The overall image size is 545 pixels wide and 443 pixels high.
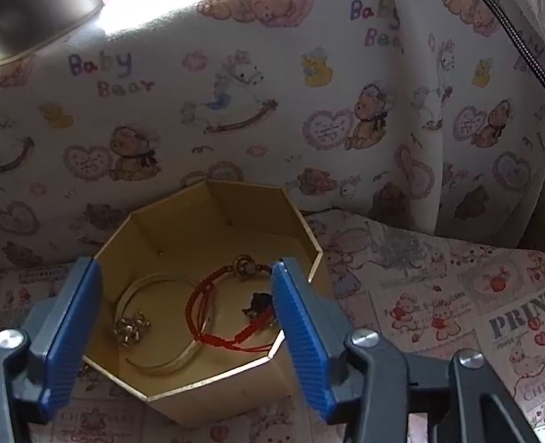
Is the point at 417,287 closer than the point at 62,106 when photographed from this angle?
No

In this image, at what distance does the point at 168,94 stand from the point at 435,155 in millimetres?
141

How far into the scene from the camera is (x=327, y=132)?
192 millimetres

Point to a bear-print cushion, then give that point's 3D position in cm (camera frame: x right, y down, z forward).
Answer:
(253, 95), at (-0.8, -5.7, 16.8)

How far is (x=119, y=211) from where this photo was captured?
0.217 metres

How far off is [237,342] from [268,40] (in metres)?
0.134

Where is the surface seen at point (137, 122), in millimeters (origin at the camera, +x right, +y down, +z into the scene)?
(-67, -49, 175)

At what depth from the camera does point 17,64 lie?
14.1cm

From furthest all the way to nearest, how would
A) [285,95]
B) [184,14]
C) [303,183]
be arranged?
1. [303,183]
2. [285,95]
3. [184,14]

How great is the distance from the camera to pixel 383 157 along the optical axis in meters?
0.219

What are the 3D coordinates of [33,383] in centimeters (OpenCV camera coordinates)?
(-4.6, 3.6, 6.2)

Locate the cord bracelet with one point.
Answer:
(221, 319)

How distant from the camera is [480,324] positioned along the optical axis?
180 mm

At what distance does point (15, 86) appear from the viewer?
0.143 metres

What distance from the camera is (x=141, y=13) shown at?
145 millimetres

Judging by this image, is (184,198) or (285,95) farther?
(184,198)

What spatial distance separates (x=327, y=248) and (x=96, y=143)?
141mm

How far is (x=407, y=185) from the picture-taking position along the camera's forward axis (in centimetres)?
23.0

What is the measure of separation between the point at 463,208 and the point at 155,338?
0.236 metres

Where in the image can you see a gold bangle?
[166, 319]
